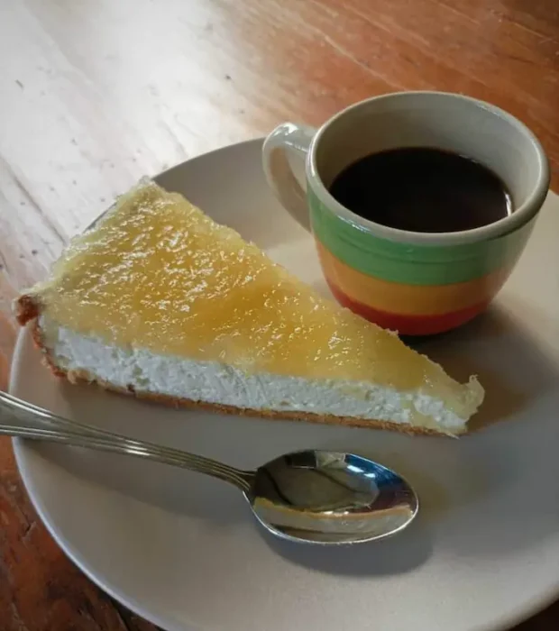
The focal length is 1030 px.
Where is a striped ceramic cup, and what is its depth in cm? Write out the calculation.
Location: (396, 254)
Edges: (263, 160), (523, 243)
Size in the image = sqrt((523 - 263)^2 + (243 - 160)^2) = 273 px
Physical size ≈ 7.6 cm
Distance from the camera = focal length * physical size / size in the image = 1030 * 7.6 / 273 = 28.7 cm
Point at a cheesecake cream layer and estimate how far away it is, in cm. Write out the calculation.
Location: (241, 384)
Edges: (46, 348), (464, 420)
Size in the image = sqrt((464 - 46)^2 + (420 - 348)^2) = 424 px
Physical size ≈ 12.1 cm
Distance from the camera = focal length * physical size / size in the image = 1030 * 12.1 / 424 = 29.4 cm
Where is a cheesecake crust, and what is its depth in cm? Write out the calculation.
Location: (84, 377)
Edges: (19, 323), (448, 434)
Size in the image = sqrt((448 - 19)^2 + (434 - 323)^2) = 443 px
Physical size ≈ 12.7 cm
Distance from the camera = focal length * physical size / size in the image = 1030 * 12.7 / 443 = 29.5 cm
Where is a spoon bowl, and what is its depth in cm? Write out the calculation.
Location: (330, 498)
Edges: (245, 493), (418, 504)
Size in the image = sqrt((418 - 245)^2 + (504 - 493)^2) = 173 px
Physical size ≈ 4.5 cm
Distance from the camera = focal length * physical size / size in the image = 1030 * 4.5 / 173 = 26.8 cm
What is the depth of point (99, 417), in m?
0.288
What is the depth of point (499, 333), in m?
0.300
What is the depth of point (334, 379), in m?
0.286
